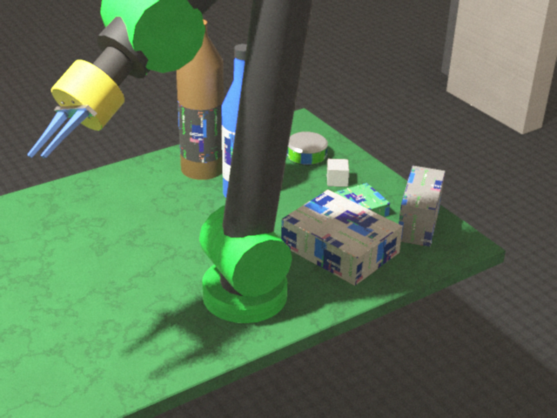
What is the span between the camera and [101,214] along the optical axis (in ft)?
5.420

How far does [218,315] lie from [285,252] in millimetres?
151

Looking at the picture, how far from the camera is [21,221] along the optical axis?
162.8 cm

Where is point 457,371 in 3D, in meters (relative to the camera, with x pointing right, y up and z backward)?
(0.476, -0.432, -2.368)

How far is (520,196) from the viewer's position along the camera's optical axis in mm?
3088

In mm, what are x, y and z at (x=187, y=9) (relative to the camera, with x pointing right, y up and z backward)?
(-120, 263, -1174)

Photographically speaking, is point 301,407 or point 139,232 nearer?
point 139,232

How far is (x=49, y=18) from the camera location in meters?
4.310

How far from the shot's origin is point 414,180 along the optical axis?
5.336 feet

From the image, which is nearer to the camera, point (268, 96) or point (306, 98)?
point (268, 96)

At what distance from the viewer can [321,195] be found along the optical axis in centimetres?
161.5

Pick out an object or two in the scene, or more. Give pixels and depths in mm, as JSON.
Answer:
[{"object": "can", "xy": [307, 148], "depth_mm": 1802}, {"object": "box", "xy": [341, 236], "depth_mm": 1511}]

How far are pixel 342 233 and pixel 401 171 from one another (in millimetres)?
1729

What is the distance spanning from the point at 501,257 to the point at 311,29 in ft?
9.369

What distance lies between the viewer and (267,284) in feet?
4.568

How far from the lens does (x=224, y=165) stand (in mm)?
1670

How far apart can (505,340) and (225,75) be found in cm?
186.1

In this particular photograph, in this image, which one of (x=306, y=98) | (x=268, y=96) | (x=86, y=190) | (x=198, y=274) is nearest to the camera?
(x=268, y=96)
